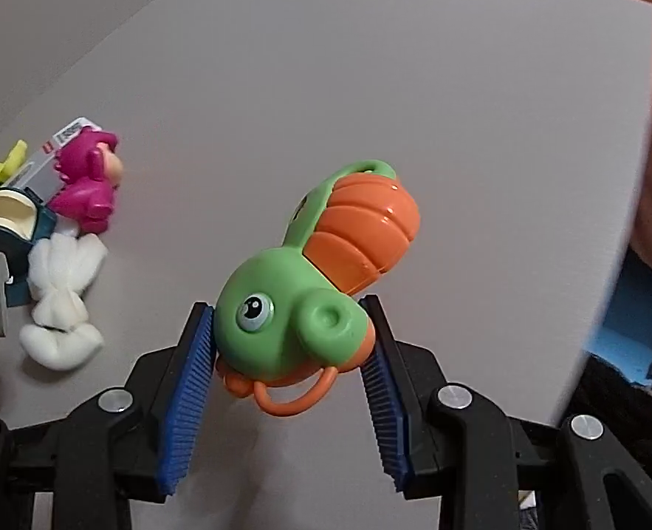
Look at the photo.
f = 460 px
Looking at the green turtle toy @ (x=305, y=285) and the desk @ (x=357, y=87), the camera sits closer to the green turtle toy.
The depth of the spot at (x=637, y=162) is 18.8 centimetres.
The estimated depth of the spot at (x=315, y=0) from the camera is 33.2 centimetres.
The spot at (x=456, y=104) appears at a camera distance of 23.5 centimetres.
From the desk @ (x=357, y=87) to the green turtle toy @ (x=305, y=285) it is 19.4 centimetres.
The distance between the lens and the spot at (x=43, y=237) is 23.6 centimetres.
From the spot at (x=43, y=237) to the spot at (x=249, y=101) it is 15.9 centimetres.
